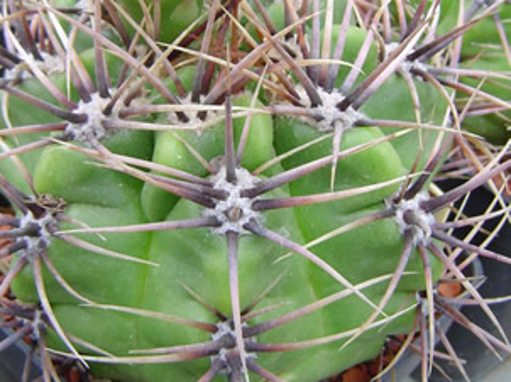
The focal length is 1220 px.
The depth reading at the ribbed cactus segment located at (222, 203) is 17.6 centimetres.
